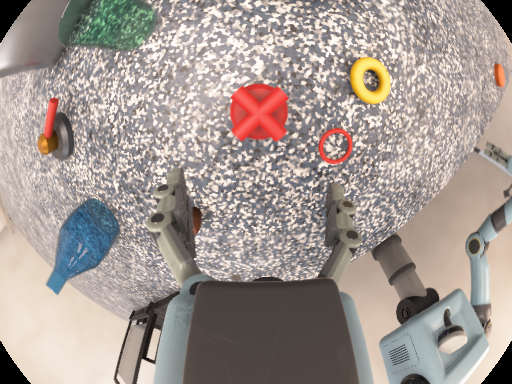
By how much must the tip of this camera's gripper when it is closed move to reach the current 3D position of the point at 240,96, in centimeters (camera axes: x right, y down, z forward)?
(-1.2, -6.0, -4.3)

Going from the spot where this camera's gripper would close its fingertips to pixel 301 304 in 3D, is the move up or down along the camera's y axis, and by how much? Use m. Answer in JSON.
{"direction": "down", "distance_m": 0.023}

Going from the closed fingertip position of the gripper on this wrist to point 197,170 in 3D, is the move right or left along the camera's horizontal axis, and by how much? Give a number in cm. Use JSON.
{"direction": "left", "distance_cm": 7.8}

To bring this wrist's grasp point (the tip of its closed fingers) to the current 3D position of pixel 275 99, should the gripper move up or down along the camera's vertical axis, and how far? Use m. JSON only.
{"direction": "up", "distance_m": 0.059}

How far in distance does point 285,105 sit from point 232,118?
4.0cm

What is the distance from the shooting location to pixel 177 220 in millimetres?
92

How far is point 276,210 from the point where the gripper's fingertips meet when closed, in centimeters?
11.9

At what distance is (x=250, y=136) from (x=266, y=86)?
1.57 inches

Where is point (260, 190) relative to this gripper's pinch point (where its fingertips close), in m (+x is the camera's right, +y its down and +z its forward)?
(0.004, -0.001, 0.094)

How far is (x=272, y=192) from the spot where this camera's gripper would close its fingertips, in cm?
9.8

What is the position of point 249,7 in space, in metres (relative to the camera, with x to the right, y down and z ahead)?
(-0.007, -0.200, 0.119)

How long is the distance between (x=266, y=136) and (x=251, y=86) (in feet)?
0.129

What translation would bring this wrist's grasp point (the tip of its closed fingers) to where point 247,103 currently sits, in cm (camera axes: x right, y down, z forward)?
(-0.7, -5.6, -4.0)

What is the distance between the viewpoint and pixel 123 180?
0.228 m

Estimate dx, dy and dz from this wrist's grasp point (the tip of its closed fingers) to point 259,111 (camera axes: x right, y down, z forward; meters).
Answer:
(0.001, -0.052, -0.038)

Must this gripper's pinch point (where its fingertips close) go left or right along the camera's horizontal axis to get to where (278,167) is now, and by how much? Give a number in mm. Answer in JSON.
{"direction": "right", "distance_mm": 27}

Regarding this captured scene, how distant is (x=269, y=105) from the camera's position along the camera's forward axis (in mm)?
106

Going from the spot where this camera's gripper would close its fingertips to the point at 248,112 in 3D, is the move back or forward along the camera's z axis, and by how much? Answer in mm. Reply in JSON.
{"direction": "back", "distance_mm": 36}

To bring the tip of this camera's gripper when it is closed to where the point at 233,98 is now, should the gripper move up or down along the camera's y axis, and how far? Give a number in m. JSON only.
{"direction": "up", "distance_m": 0.060}

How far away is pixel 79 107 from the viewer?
0.517 feet
